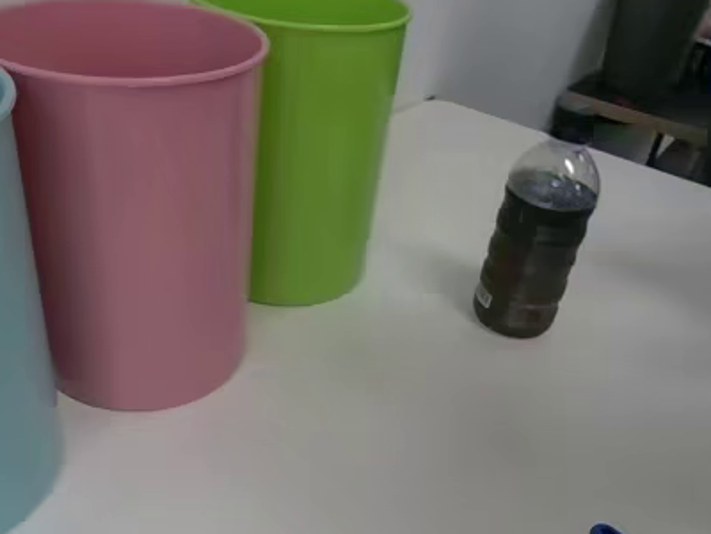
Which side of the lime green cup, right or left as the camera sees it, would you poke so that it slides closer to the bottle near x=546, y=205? Left.
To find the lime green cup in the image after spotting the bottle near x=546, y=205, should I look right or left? Left.
